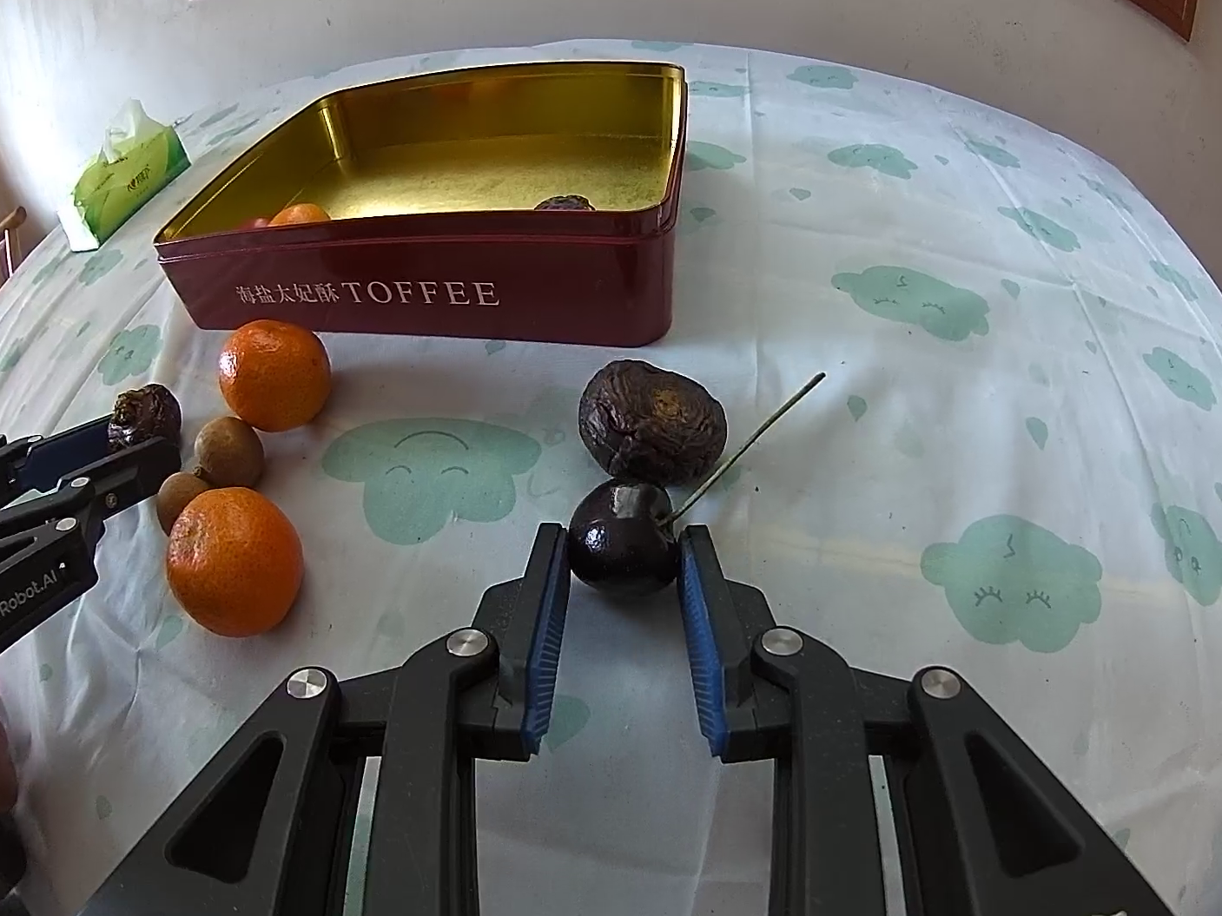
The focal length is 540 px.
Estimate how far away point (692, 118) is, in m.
0.314
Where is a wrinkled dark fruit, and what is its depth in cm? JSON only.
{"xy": [653, 421], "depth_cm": 12.8}
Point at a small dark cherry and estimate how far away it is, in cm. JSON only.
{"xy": [623, 550], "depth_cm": 10.9}
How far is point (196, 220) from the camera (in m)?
0.193
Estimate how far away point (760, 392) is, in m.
0.166
